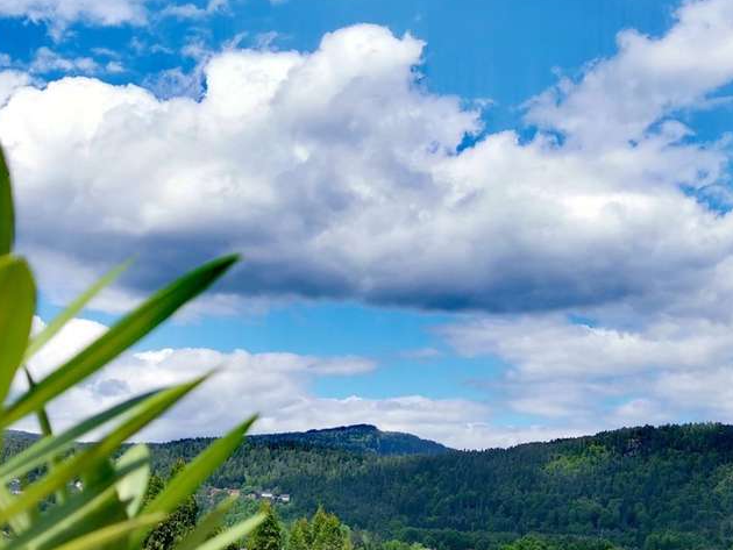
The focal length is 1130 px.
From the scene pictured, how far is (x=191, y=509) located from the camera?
20.9 meters

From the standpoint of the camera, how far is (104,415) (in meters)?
1.60

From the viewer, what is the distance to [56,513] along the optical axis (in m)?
1.54

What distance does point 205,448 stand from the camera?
1618 millimetres

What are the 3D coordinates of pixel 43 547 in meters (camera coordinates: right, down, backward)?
(-0.44, 0.37, -1.49)

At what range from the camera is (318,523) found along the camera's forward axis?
73.9ft

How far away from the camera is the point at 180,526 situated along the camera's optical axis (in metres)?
19.3

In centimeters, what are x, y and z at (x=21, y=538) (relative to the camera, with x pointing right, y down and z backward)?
(-46, 35, -148)

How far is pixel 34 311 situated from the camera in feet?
4.26

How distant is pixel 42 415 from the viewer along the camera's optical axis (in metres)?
1.62

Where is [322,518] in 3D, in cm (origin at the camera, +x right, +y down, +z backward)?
(-89, 497, -2263)

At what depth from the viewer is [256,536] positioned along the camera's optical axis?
70.2ft
